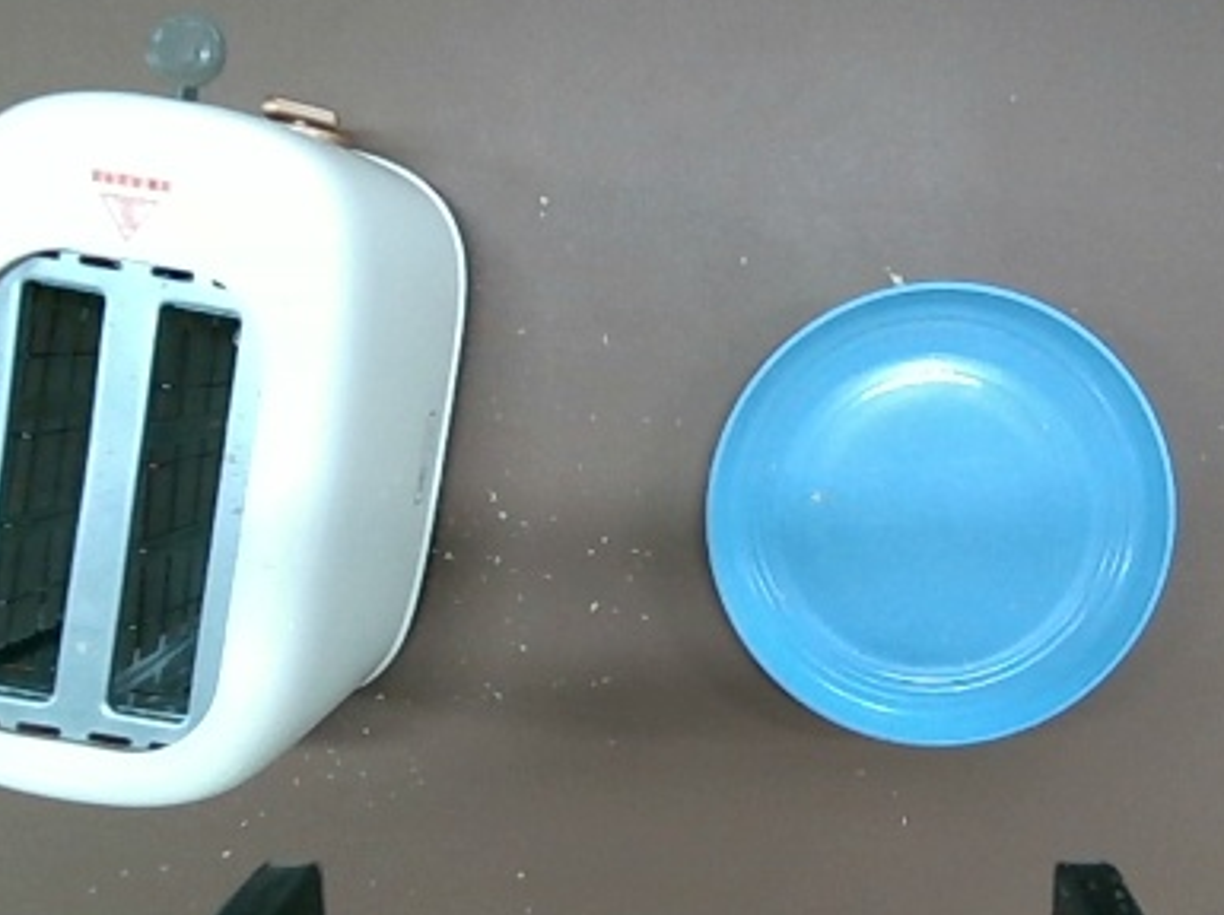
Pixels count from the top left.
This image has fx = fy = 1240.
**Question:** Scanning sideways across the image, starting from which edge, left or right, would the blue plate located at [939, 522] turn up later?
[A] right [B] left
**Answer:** B

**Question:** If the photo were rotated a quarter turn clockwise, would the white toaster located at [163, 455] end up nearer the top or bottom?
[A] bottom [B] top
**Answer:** B

